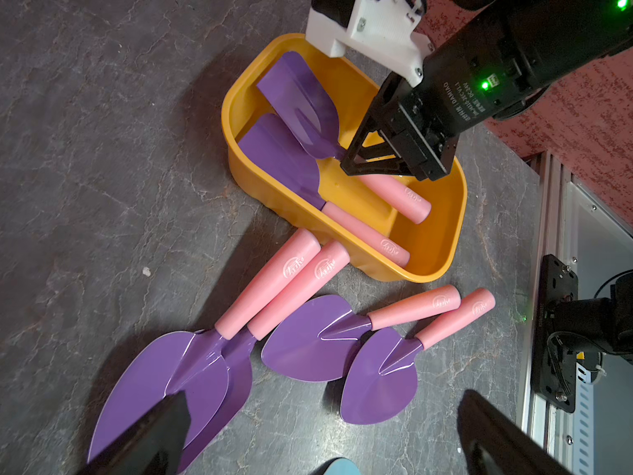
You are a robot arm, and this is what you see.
Aligning the TCP with the oblong yellow plastic box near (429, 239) requires a shift to the right.
Along where the gripper points, the separation between its tips and the oblong yellow plastic box is 0.21 meters.
For the fingers to line up with the pink handle near (294, 255), the hand should shift 0.02 meters to the left.
